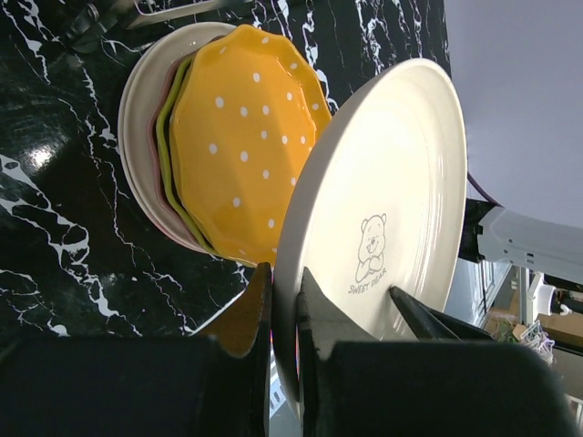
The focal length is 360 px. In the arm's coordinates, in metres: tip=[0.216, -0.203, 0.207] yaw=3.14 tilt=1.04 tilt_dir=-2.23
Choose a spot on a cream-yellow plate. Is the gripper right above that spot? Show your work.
Cream-yellow plate: at (251, 116)
Going straight down, the gripper lands at: (115, 224)
Gap right in the image: about 0.088 m
Gap up in the image: about 0.089 m
Image right, in the arm's axes = (cos(yaw), sin(yaw)) = (cos(3.14), sin(3.14)) = (-1.000, 0.002)
Image up, in the arm's axes = (-sin(yaw), cos(yaw)) = (-0.002, -1.000)
Move = gap right * image right + gap up * image up = 0.088 * (-1.000, 0.002) + 0.089 * (-0.002, -1.000) = (-0.088, -0.089) m
Target = tip + move = (0.216, -0.203) + (-0.088, -0.089) = (0.128, -0.292) m
Distance to move = sqrt((-0.088)^2 + (-0.089)^2) = 0.125 m
Lined up (within 0.02 m)? 0.125 >= 0.02, so no
